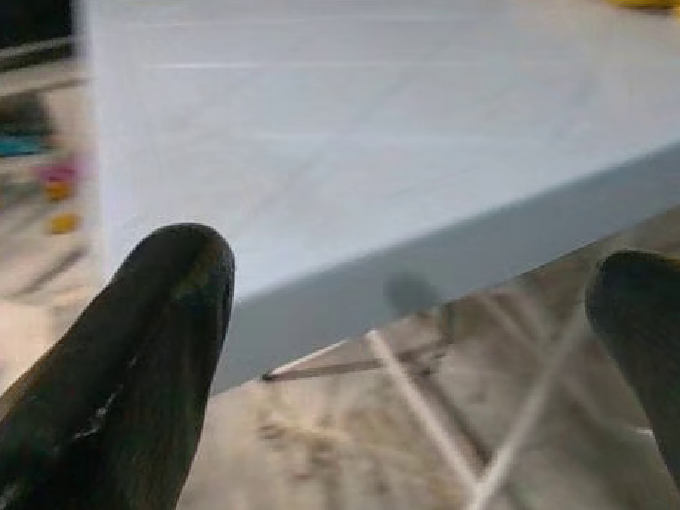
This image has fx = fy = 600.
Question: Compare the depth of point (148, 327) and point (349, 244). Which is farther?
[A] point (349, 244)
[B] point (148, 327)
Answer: A

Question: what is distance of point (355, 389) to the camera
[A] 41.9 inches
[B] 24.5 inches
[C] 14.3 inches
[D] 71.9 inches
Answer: A

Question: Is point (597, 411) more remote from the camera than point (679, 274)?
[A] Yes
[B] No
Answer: A

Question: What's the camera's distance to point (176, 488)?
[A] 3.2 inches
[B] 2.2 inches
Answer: A

